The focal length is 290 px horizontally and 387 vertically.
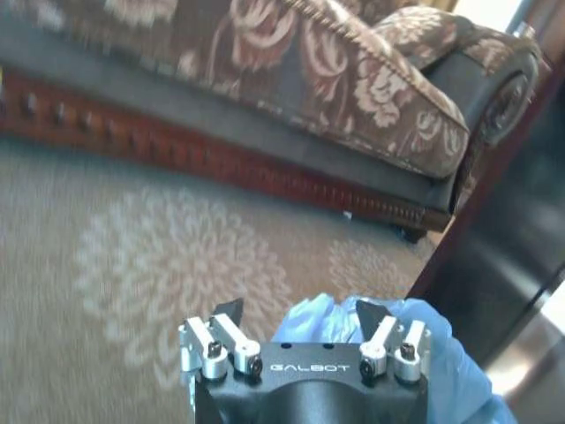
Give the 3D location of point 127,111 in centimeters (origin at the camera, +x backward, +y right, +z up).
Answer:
(-57.3, -32.0, 15.4)

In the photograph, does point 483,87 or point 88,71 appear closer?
point 88,71

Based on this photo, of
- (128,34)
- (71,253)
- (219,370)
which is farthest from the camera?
(71,253)

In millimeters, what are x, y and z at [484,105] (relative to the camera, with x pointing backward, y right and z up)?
(-1096, 755, 312)

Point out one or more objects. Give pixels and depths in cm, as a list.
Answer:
- bag (451, 370): 30.2 cm

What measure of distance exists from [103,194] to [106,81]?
18.8cm

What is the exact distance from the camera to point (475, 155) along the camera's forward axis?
1.203m

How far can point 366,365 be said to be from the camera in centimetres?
11.9

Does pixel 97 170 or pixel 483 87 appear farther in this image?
pixel 483 87

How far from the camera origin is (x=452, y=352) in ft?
0.993

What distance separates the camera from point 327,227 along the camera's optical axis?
1050mm

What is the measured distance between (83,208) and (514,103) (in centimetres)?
149.5

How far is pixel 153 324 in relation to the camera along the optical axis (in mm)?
482

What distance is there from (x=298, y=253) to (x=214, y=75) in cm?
45.2

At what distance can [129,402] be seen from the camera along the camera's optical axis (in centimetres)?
39.1

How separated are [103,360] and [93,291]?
0.104 m

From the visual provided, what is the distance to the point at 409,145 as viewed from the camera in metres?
0.869

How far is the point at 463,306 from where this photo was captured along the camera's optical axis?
0.692m
